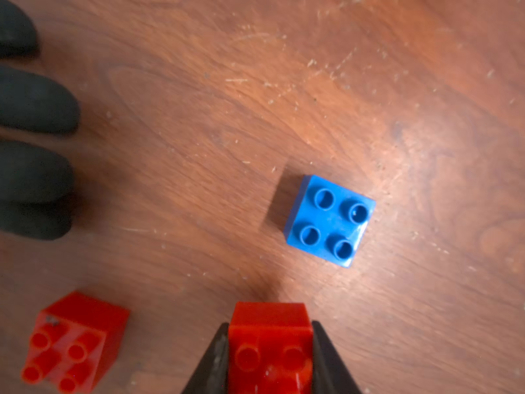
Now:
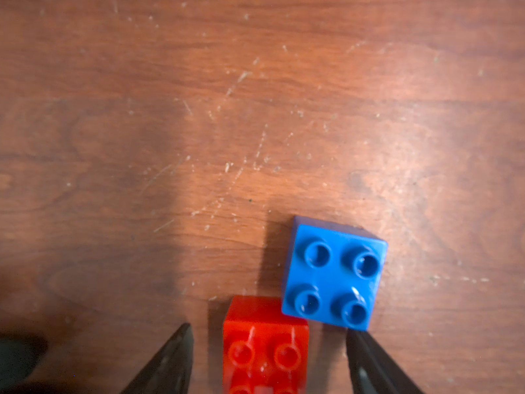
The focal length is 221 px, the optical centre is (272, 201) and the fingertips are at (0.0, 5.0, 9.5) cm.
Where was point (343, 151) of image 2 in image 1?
[398, 102]
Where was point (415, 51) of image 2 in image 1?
[479, 59]
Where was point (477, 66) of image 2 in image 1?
[512, 96]
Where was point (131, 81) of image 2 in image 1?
out of view
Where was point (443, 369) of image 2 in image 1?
[388, 305]
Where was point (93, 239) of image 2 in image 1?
[170, 57]
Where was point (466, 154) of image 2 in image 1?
[476, 154]
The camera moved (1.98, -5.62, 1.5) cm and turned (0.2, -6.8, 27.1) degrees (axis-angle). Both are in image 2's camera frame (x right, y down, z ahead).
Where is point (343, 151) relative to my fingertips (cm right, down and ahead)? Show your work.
In image 1: (398, 102)
Lens distortion: small
With the camera's turn undone = (398, 102) rotated by (-0.2, 6.8, -27.1) degrees = (369, 41)
Parallax in y = 41 − 151 = -110 px
Pixels from centre = 41 − 201 = -160 px
Depth = (focal length × move down − pixels from centre × move ahead) / parallax = (221 × (-5.62) − (-160) × 1.5) / (-110) = (-1242.02 − (-240)) / (-110) = -1002.02 / (-110) = 9.1 cm
Right of the camera ≈ 2.9 cm
Down from the camera ≈ -1.9 cm
From the fingertips = (right, down, depth) − fingertips = (2.9, -1.9, 9.1) − (0.0, 5.0, 9.5) = (2.9, -6.9, -0.4) cm
Is that point where the fingertips would close? no
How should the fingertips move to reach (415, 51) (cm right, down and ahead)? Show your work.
In image 1: (479, 59)
Lens distortion: small
With the camera's turn undone = (479, 59) rotated by (-0.2, 6.8, -27.1) degrees = (431, -48)
Parallax in y = -48 − 51 = -99 px
Pixels from centre = -48 − 201 = -249 px
Depth = (focal length × move down − pixels from centre × move ahead) / parallax = (221 × (-5.62) − (-249) × 1.5) / (-99) = (-1242.02 − (-373.5)) / (-99) = -868.52 / (-99) = 8.8 cm
Right of the camera ≈ 5.7 cm
Down from the camera ≈ -5.6 cm
From the fingertips = (right, down, depth) − fingertips = (5.7, -5.6, 8.8) − (0.0, 5.0, 9.5) = (5.7, -10.6, -0.7) cm
Is that point where the fingertips would close? no
